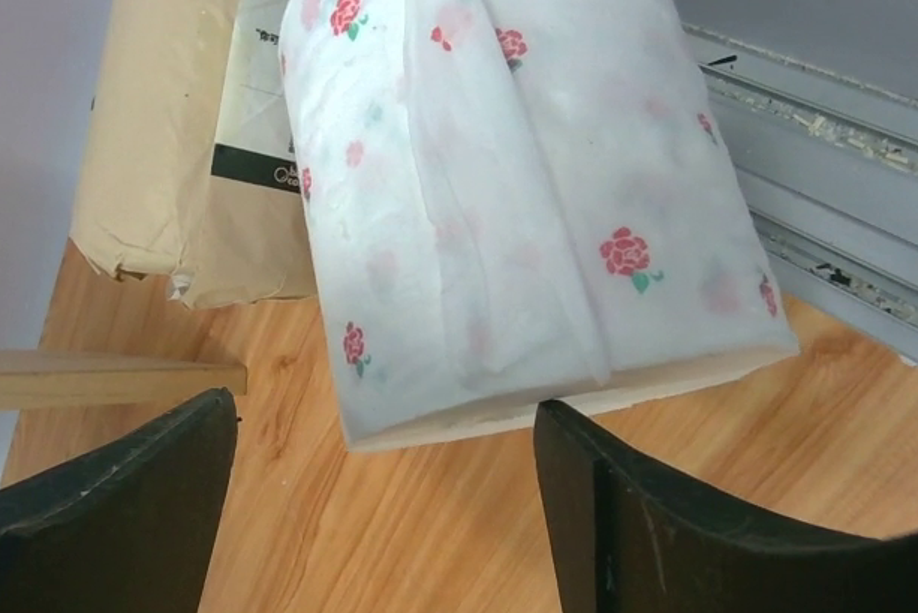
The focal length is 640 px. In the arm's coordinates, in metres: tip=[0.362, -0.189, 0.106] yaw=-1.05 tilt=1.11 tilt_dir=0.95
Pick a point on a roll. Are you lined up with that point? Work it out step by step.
Roll: pixel (539, 261)
Where the gripper would land if lowered vertically: (394, 406)
Gap right in the image ~ 0.035 m
Gap up in the image ~ 0.031 m
Image right, in the arm's axes = (cos(yaw), sin(yaw)) = (cos(-1.05), sin(-1.05)) = (0.498, -0.867)
Image up, in the arm's axes = (-sin(yaw), cos(yaw)) = (0.867, 0.498)
Move = gap right * image right + gap up * image up = 0.035 * (0.498, -0.867) + 0.031 * (0.867, 0.498) = (0.044, -0.015) m
New position = tip + move = (0.362, -0.189) + (0.044, -0.015) = (0.406, -0.204) m
Length of the move = sqrt(0.044**2 + (-0.015)**2) = 0.046 m
Lined up (within 0.02 m)? 0.046 >= 0.02, so no
